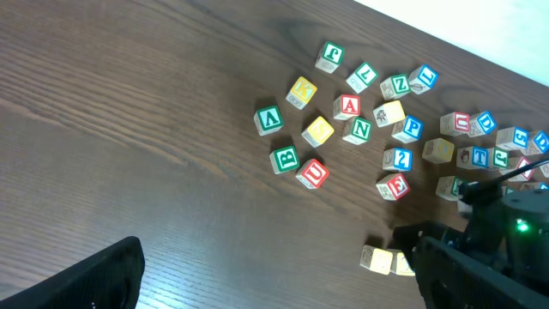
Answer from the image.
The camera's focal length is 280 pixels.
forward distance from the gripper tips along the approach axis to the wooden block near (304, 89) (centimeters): 33
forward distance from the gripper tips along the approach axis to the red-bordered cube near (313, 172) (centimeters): 26
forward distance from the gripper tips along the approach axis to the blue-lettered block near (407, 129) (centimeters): 32
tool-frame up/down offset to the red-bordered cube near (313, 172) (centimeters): down by 12
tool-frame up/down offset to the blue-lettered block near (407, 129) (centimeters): down by 8
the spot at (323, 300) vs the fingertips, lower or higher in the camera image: lower
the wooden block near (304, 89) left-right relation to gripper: right
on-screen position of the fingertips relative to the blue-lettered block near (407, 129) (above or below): below
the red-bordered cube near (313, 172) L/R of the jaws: right
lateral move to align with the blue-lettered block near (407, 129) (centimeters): right by 20
